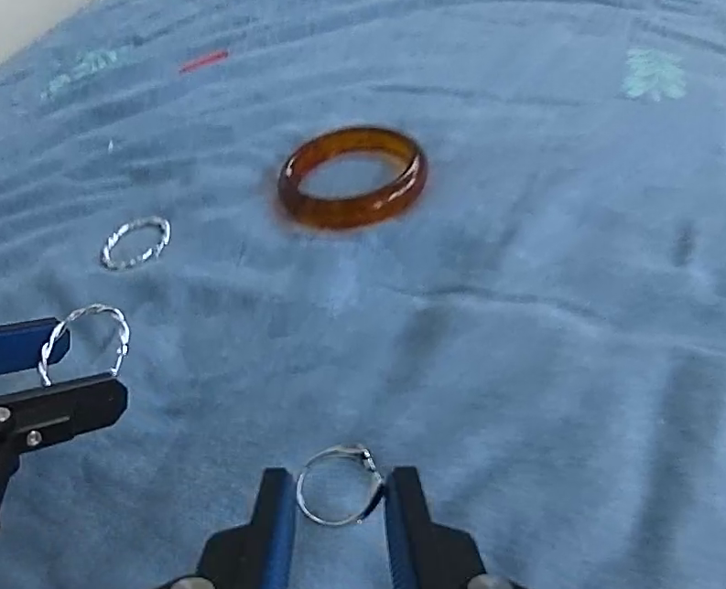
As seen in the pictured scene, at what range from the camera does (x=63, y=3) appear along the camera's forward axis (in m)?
1.102

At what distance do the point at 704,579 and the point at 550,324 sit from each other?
10.9 centimetres

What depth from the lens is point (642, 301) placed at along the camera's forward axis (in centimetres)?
20.6

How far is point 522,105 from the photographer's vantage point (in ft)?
1.039

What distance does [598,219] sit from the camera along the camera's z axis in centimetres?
24.1

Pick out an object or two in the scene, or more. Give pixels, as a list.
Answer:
- ring (340, 486)

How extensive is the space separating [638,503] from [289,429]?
0.396ft

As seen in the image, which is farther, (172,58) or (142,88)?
(172,58)

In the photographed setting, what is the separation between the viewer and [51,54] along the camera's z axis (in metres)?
0.603

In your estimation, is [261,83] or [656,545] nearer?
[656,545]

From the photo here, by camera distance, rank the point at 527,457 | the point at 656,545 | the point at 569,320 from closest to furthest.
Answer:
the point at 656,545, the point at 527,457, the point at 569,320

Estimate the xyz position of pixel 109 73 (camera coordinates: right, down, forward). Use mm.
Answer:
(-240, -217, 472)

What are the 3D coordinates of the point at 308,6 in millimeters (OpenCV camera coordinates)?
(-51, -283, 499)

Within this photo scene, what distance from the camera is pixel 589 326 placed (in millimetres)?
201

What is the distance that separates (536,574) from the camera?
14.3 centimetres

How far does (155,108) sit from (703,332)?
382 mm

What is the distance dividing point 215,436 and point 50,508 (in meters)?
0.076

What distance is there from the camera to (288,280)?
0.243 metres
